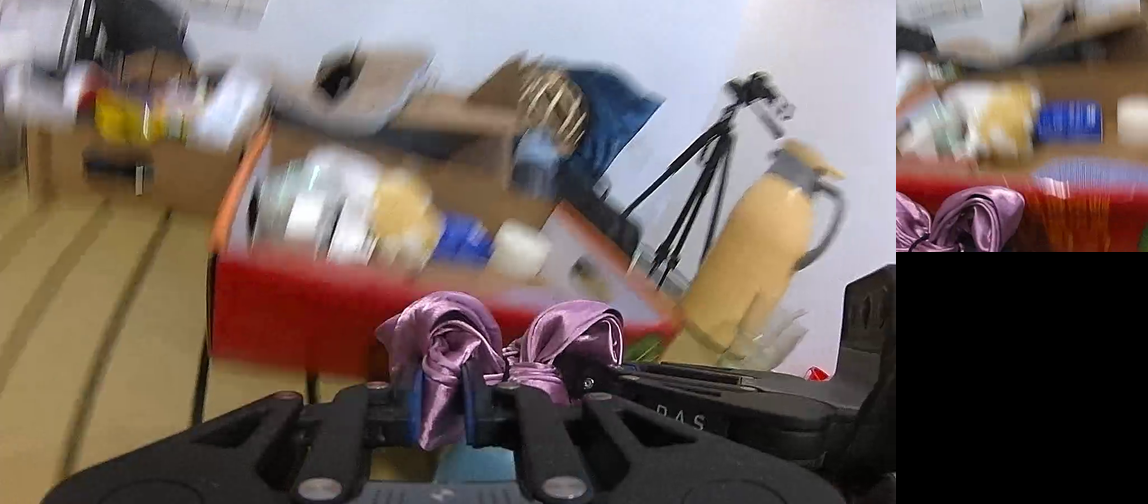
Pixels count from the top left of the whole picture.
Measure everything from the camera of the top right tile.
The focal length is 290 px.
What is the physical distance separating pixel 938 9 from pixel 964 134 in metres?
0.738

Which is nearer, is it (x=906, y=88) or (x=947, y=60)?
(x=906, y=88)

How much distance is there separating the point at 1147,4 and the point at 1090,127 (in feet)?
1.280

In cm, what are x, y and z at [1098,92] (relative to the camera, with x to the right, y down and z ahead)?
(9.4, -4.2, 34.9)

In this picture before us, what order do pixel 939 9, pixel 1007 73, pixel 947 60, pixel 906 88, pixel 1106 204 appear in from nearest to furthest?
pixel 1106 204
pixel 906 88
pixel 1007 73
pixel 947 60
pixel 939 9

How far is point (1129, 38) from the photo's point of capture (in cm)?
47.5

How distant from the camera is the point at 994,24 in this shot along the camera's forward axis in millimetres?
900

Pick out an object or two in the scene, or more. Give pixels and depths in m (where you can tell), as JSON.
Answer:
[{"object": "red open box", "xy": [1064, 216], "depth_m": 0.157}, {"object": "purple cloth", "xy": [975, 223]}]

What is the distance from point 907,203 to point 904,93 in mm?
257

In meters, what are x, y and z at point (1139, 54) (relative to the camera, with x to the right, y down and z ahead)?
(0.208, -0.130, 0.475)

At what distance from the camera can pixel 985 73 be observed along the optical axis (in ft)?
1.457

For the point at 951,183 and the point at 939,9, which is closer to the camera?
the point at 951,183

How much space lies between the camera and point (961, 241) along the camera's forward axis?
0.130 m

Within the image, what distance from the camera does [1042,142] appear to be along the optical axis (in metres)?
0.330

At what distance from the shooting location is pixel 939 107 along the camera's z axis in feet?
1.129

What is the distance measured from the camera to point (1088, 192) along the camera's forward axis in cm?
14.9

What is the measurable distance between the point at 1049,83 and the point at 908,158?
191mm

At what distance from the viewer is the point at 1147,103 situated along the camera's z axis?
328mm
